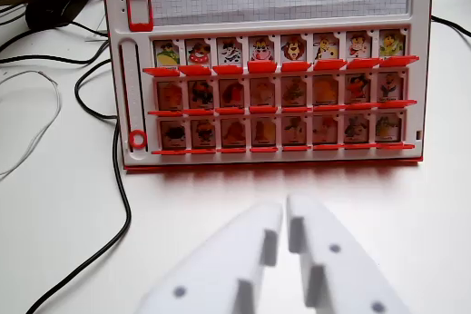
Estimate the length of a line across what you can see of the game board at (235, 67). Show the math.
Actual size ≈ 30.3 cm
Opposite edges: (112, 67), (426, 67)
Size in pixels = 426 - 112 = 314 px
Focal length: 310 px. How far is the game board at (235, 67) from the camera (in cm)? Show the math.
Depth = focal length * actual size / size in pixels = 310 * 30.3 / 314 = 29.9 cm
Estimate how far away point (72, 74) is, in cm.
44.5
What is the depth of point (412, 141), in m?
0.313
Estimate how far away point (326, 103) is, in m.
0.317
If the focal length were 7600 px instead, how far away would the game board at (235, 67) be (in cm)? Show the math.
Depth = focal length * actual size / size in pixels = 7600 * 30.3 / 314 = 733.4 cm
